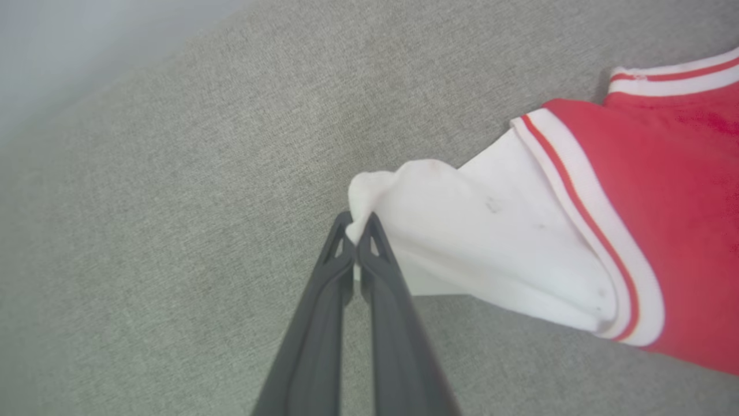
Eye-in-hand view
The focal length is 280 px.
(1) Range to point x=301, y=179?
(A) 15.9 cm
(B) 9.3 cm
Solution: (A) 15.9 cm
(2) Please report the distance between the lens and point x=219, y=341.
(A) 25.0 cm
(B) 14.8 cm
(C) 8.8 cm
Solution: (B) 14.8 cm
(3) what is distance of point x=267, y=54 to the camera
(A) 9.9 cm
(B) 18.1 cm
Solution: (B) 18.1 cm
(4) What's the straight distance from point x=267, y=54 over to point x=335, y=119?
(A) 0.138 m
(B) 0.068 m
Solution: (B) 0.068 m
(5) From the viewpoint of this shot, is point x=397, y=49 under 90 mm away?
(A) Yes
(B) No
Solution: (B) No
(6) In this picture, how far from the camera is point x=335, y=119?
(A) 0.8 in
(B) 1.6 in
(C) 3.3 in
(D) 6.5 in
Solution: (D) 6.5 in
